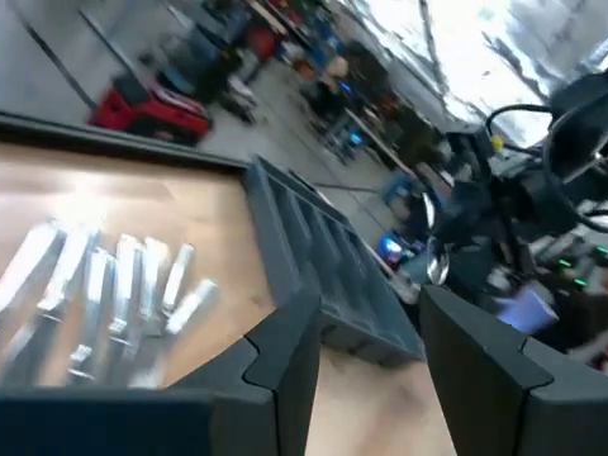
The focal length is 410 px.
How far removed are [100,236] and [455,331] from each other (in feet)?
0.99

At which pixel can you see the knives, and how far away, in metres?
[89, 291], 0.275 metres

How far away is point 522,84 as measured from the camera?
390.0 cm

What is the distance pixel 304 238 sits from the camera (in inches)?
22.10

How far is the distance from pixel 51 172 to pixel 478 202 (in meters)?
0.40

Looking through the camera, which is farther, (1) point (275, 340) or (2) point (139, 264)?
(2) point (139, 264)

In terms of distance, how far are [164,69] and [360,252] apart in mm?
3240

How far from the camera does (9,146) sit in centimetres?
32.1

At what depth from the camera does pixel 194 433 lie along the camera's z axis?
3.6 centimetres

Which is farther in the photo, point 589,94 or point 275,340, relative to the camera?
point 589,94

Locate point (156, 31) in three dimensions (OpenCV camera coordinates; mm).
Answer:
(-1210, -1624, 3466)

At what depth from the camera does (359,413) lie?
38.7cm

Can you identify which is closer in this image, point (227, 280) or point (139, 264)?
point (139, 264)

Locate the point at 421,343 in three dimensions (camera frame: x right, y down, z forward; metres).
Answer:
(0.158, 0.155, 0.539)

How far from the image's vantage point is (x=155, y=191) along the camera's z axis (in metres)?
0.42

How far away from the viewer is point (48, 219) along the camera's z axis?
295 mm

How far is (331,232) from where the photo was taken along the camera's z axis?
689 mm

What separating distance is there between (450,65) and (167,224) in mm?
4378
